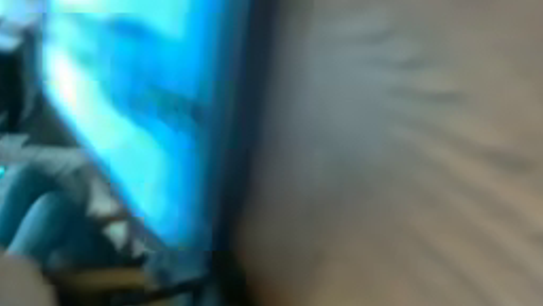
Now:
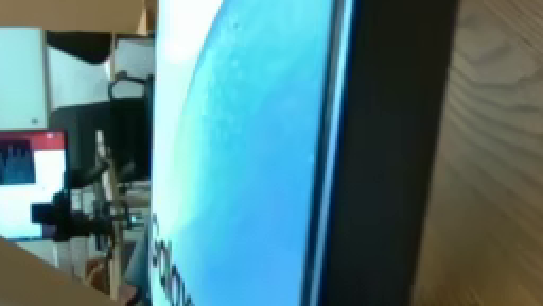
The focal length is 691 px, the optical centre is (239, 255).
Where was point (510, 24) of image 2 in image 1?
out of view
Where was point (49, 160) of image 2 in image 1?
out of view
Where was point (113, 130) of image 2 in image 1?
out of view
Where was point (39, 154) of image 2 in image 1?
out of view
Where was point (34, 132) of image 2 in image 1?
out of view
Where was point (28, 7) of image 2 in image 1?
out of view
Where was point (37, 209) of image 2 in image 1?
out of view
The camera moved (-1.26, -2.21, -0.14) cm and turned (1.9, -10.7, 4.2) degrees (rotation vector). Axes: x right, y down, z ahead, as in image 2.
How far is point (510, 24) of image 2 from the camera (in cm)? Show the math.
Match in image 1: out of view, so can't triangulate
Estimated depth: about 34.3 cm
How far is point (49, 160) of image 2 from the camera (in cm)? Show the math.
Match in image 1: out of view, so can't triangulate
Estimated depth: about 304.9 cm
